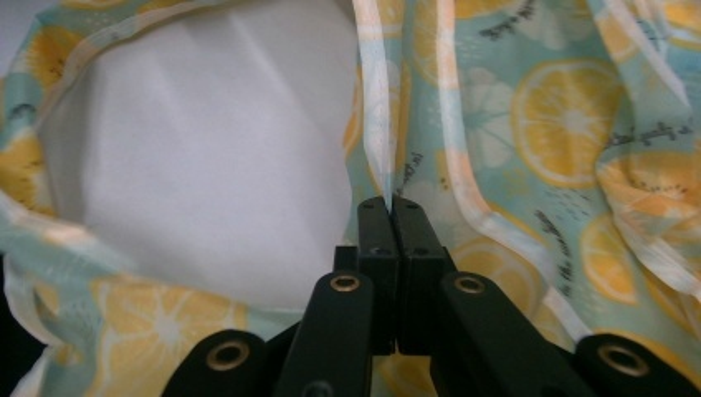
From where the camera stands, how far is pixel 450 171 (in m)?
0.138

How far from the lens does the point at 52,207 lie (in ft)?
0.431

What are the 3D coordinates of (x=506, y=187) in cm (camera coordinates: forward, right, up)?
(13.7, 6.0, 0.4)

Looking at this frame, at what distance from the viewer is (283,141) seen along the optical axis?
15.9 centimetres

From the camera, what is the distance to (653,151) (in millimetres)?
125

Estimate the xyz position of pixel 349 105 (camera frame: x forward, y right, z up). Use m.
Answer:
(0.166, 0.000, 0.043)

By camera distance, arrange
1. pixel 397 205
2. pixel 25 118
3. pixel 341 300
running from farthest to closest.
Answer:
pixel 25 118 → pixel 397 205 → pixel 341 300

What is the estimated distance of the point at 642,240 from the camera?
119mm

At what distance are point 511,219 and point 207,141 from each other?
129 mm

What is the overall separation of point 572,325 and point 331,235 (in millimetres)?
83

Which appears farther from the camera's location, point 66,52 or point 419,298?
point 66,52

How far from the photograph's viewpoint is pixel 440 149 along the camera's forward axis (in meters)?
0.141

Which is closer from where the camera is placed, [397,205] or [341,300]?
[341,300]

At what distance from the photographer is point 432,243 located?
8.0 centimetres

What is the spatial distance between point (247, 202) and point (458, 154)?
8.6 cm

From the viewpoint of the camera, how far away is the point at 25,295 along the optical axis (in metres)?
0.096

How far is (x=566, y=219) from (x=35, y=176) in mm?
197
